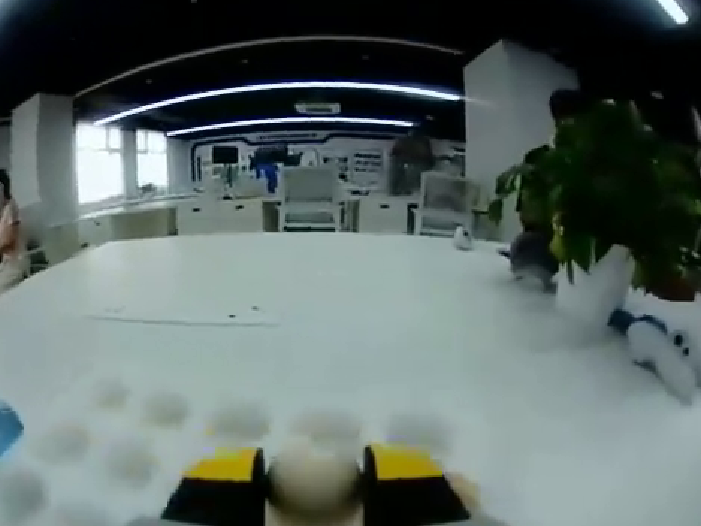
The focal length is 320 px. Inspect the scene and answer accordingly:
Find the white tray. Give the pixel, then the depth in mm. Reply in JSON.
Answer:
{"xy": [132, 434], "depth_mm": 160}

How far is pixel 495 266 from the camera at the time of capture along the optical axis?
0.65 m

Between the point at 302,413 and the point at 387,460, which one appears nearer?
the point at 387,460

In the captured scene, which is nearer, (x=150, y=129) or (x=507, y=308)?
(x=507, y=308)

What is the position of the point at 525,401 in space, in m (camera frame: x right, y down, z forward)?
(0.156, 0.113, 0.223)

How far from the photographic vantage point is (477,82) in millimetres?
2987

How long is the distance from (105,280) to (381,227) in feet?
7.19

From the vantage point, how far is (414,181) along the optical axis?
3.24 meters

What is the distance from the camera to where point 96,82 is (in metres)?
2.65

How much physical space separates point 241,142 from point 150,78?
99.66 inches

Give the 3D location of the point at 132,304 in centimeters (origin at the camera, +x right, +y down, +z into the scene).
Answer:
(-32.2, 5.3, 38.1)

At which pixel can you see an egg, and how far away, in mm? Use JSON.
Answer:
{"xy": [311, 480], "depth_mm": 83}

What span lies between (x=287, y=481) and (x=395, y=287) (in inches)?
16.35

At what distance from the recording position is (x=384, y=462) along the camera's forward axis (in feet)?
0.29

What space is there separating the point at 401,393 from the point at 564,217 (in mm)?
307

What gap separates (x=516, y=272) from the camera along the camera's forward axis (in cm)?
57.7

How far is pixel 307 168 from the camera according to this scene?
231.9cm

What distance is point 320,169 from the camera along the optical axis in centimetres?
233.7

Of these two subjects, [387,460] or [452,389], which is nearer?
[387,460]
